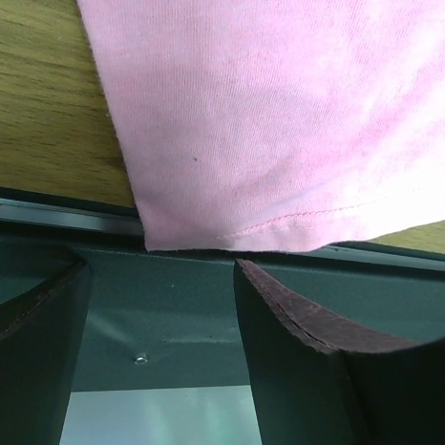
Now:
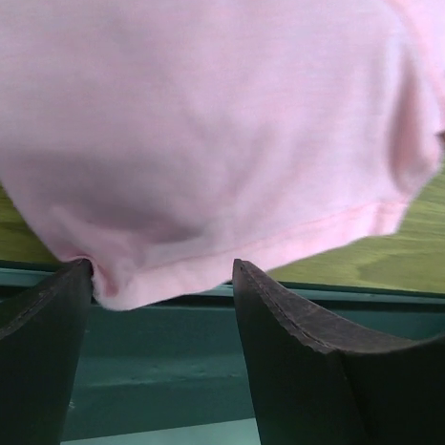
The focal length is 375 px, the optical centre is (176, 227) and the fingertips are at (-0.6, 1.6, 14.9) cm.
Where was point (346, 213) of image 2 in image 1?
out of view
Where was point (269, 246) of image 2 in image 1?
[395, 206]
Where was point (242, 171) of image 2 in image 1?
[389, 113]
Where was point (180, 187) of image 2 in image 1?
[314, 127]
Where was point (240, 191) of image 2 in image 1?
[380, 137]
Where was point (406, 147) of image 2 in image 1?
out of view
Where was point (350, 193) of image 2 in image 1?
out of view
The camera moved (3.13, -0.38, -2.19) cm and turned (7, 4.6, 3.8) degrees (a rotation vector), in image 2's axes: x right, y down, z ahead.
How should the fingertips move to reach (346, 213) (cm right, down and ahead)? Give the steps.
Match in image 1: out of view, so can't triangulate
Depth ~ 18.3 cm
Right of the camera = (x - centre x) * depth / focal length = (346 - 176) * 18.3 / 375 = 8.3 cm
Down from the camera = (y - centre y) * depth / focal length = (213 - 227) * 18.3 / 375 = -0.7 cm
From the fingertips = (right, down, depth) - fingertips = (8.3, -0.7, 18.3) - (-0.6, 1.6, 14.9) = (8.9, -2.3, 3.4) cm
Between the fingers? no
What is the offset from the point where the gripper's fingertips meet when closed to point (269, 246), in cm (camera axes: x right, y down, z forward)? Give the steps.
Match in image 1: (395, 206)
Lens distortion: small
With the camera's turn undone = (395, 206) rotated by (-7, -4.6, -3.8) degrees = (356, 239)
Shift in x = 356 - 269 = 87 px
Pixels from centre = 356 - 176 = 180 px
Depth = (focal length * move right - pixels from centre * move ahead) / shift = (375 * 3.13 - 180 * (-2.19)) / 87 = (1173.75 - (-394.2)) / 87 = 1567.95 / 87 = 18.0 cm
Right of the camera = (x - centre x) * depth / focal length = (269 - 176) * 18.0 / 375 = 4.5 cm
Down from the camera = (y - centre y) * depth / focal length = (246 - 227) * 18.0 / 375 = 0.9 cm
From the fingertips = (right, down, depth) - fingertips = (4.5, 0.9, 18.0) - (-0.6, 1.6, 14.9) = (5.1, -0.7, 3.1) cm
Between the fingers? no
